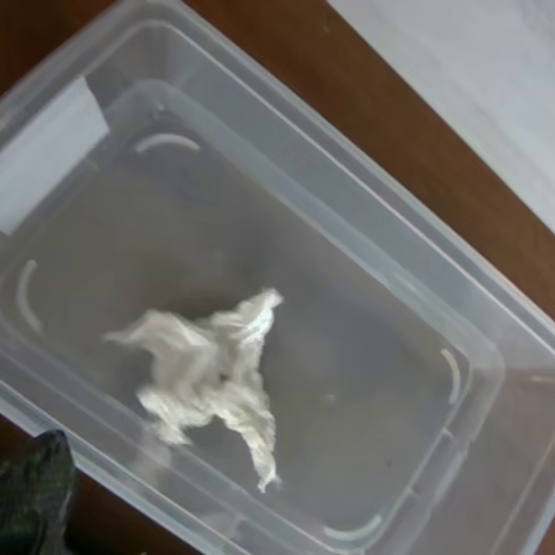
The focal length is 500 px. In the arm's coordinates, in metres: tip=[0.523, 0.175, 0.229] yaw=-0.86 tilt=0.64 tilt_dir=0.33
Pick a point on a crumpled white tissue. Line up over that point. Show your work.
Crumpled white tissue: at (211, 378)
Going straight down, the gripper lands at: (224, 382)
Error right in the image: about -0.008 m
Error up in the image: about 0.003 m
Image right, in the arm's axes = (cos(yaw), sin(yaw)) = (cos(-0.86), sin(-0.86)) = (0.652, -0.758)
Image up, in the arm's axes = (-sin(yaw), cos(yaw)) = (0.758, 0.652)
Move = error right * image right + error up * image up = -0.008 * (0.652, -0.758) + 0.003 * (0.758, 0.652) = (-0.003, 0.008) m
New position = tip + move = (0.523, 0.175) + (-0.003, 0.008) = (0.520, 0.183) m
Distance to move = sqrt((-0.003)^2 + 0.008^2) = 0.009 m
Lined up before the move (within 0.02 m)? 0.009 < 0.02, so yes
